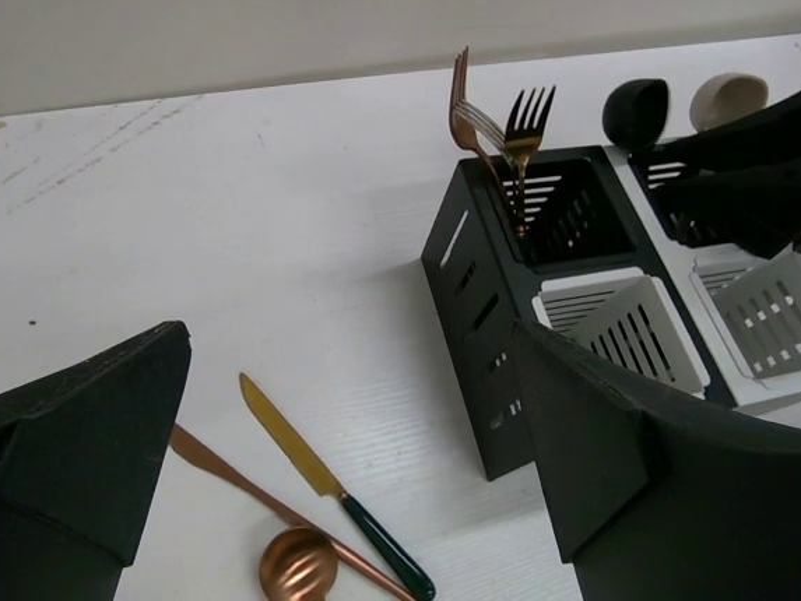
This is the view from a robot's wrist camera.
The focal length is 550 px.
Q: Which is horizontally closer to the left edge of the image, the copper spoon at (299, 562) or the fork at (523, 139)?
a) the fork
b) the copper spoon
A: b) the copper spoon
Q: If the copper spoon at (299, 562) slid into the fork at (523, 139), which way would the fork at (523, 139) get knocked from the camera's view, left or right?
a) right
b) left
A: a) right
